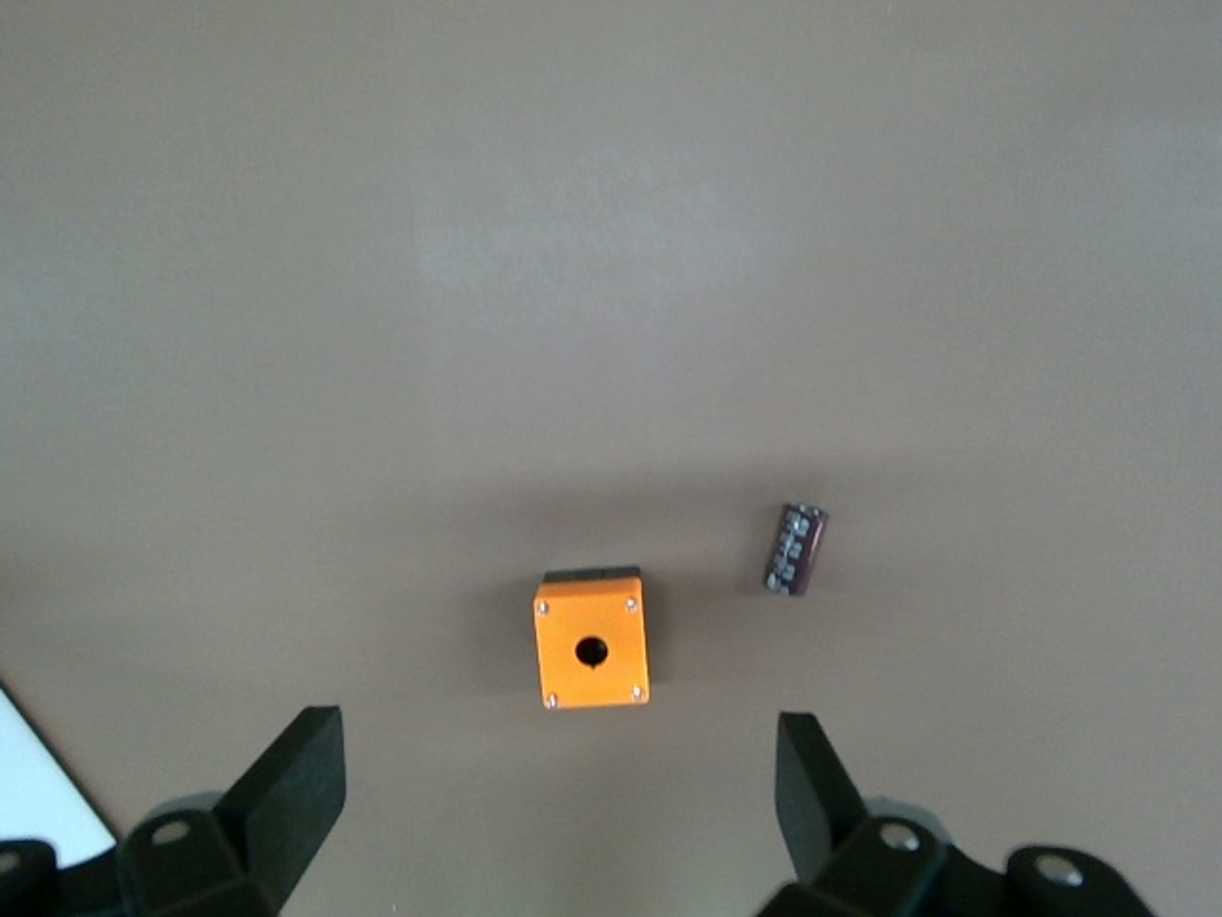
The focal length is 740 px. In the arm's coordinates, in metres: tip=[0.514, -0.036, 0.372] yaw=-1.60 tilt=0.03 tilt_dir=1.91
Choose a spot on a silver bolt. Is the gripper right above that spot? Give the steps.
Silver bolt: pixel (1054, 868)
Going straight down, the gripper lands at: (613, 476)
Gap right in the picture: about 0.070 m
Gap up in the picture: about 0.014 m, after correcting for the viewing angle (in raw pixels, the point is below the landing spot)
Picture right, in the arm's axes = (cos(yaw), sin(yaw)) = (cos(-1.60), sin(-1.60)) = (-0.029, -1.000)
Picture up, in the arm's axes = (-sin(yaw), cos(yaw)) = (1.000, -0.029)
Move = gap right * picture right + gap up * picture up = 0.070 * (-0.029, -1.000) + 0.014 * (1.000, -0.029) = (0.012, -0.070) m
New position = tip + move = (0.514, -0.036) + (0.012, -0.070) = (0.526, -0.106) m
Distance to move = sqrt(0.012^2 + (-0.070)^2) = 0.071 m
Lined up (within 0.02 m)? 0.071 >= 0.02, so no
